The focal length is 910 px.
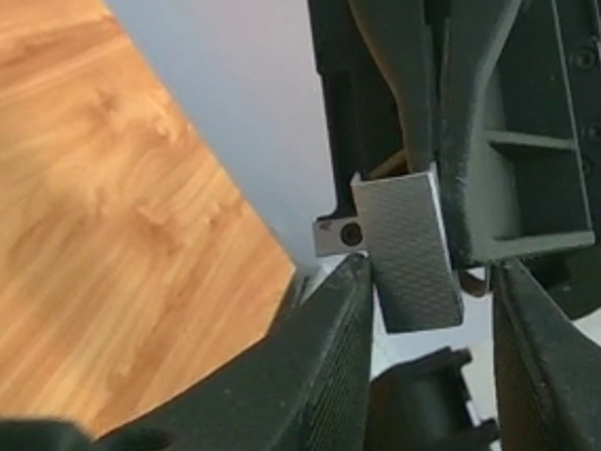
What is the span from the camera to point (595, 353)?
0.099 m

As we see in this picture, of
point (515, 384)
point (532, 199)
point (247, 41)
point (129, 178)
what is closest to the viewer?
point (515, 384)

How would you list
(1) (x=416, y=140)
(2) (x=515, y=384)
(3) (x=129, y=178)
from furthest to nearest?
(3) (x=129, y=178) → (1) (x=416, y=140) → (2) (x=515, y=384)

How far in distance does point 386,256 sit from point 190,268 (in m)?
0.522

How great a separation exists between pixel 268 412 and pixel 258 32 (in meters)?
0.728

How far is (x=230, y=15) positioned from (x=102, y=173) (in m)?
0.232

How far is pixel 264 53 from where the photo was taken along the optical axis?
0.796 metres

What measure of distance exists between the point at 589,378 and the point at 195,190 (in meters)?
0.642

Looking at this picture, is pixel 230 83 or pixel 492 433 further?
pixel 230 83

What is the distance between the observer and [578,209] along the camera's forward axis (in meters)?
0.207

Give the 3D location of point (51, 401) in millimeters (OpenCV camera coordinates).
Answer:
(-119, 85, 473)

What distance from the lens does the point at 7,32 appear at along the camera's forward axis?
60.7 centimetres

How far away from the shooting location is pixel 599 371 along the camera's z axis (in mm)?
94

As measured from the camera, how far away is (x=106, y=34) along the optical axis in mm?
728

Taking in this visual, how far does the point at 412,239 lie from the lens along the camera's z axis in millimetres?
140

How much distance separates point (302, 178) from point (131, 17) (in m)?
0.203

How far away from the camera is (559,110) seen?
0.209 m

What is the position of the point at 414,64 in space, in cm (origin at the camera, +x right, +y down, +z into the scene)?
(2.2, -3.1, 17.5)

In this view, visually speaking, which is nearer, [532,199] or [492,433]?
[532,199]

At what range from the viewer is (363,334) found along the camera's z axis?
12.9cm

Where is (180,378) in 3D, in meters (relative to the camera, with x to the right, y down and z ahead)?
(-0.070, 0.091, 0.575)

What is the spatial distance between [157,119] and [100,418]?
11.62 inches

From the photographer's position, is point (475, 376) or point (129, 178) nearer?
point (475, 376)
